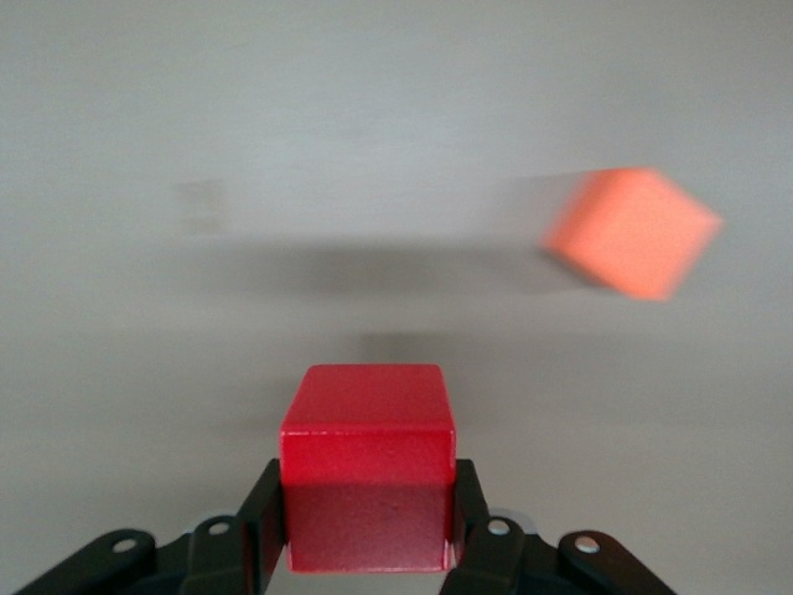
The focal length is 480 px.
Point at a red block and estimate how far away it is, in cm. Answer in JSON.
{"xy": [367, 428], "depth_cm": 13.4}
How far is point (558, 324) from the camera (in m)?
0.29
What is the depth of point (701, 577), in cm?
33.7
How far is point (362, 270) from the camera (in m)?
0.28
